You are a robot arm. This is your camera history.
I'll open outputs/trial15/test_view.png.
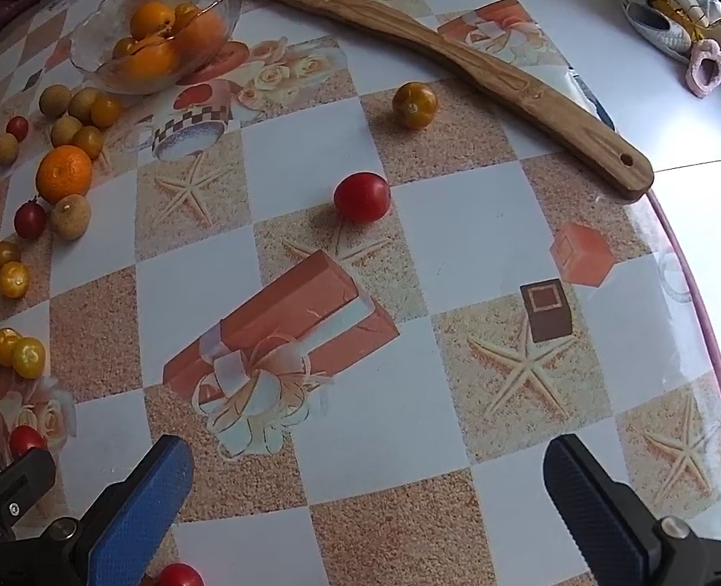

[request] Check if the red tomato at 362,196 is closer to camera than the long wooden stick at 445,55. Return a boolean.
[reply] true
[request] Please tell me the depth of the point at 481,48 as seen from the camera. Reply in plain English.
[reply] Approximately 214 millimetres.
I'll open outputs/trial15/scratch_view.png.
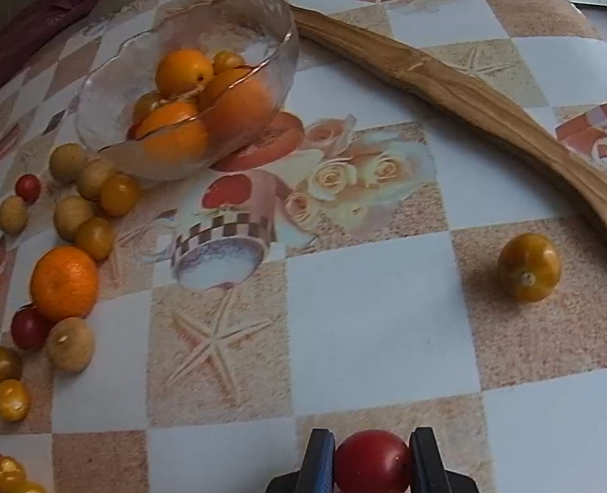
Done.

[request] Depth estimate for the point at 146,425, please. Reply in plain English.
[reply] 155 millimetres.
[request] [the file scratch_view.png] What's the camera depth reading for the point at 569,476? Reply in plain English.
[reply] Close to 101 millimetres.
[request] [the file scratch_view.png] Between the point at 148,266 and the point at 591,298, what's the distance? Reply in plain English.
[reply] It's about 193 millimetres.
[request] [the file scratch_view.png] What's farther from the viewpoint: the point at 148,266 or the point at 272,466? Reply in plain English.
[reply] Farther: the point at 148,266
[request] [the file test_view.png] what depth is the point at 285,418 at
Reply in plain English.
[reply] Looks like 163 millimetres.
